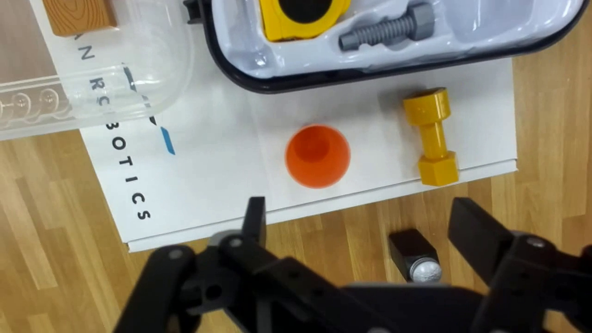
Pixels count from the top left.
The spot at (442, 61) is 15.3 centimeters above the floor.
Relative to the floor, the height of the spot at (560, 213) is 0.0 centimeters.
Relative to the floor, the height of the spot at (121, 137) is 11.4 centimeters.
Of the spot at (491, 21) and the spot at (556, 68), the spot at (491, 21) is higher.
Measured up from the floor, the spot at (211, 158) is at 11.4 centimeters.
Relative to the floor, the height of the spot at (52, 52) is 11.8 centimeters.
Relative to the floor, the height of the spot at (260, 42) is 16.1 centimeters.
